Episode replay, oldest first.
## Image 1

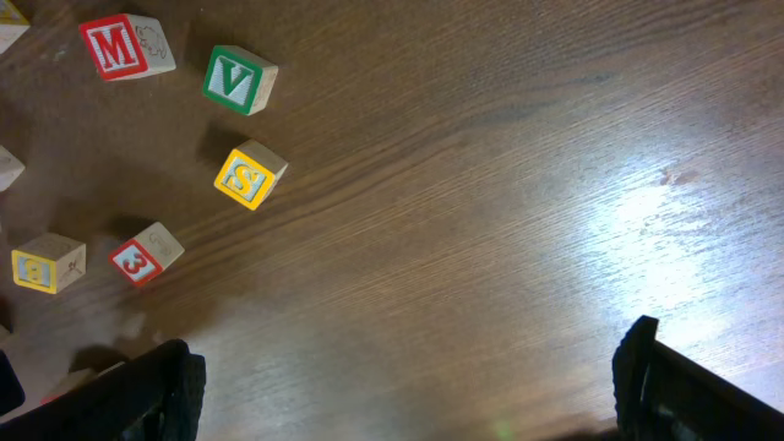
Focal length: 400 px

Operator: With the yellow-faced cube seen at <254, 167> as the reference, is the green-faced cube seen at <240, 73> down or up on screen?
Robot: up
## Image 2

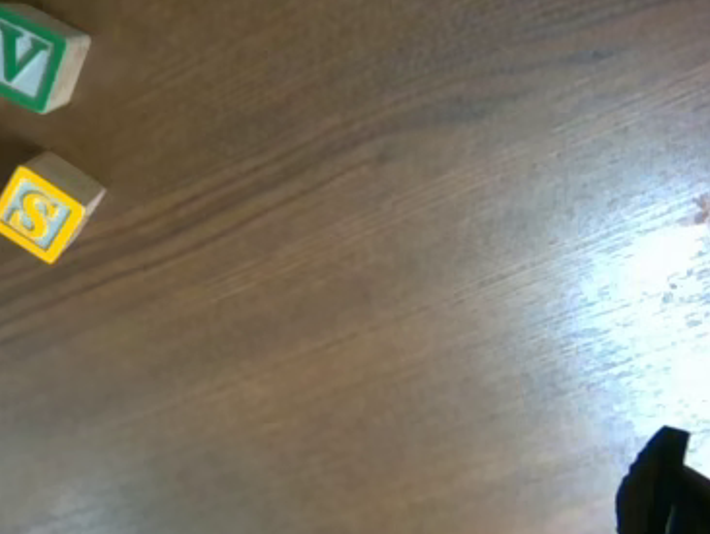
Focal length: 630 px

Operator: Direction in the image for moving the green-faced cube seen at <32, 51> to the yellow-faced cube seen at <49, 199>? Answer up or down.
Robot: down
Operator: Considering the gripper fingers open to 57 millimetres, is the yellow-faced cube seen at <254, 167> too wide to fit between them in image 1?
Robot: no
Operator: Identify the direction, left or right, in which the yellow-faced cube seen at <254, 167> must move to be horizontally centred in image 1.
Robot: right
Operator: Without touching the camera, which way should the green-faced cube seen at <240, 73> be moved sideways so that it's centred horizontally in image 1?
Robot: right
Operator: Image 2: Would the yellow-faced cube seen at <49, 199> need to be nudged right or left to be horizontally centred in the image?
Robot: right
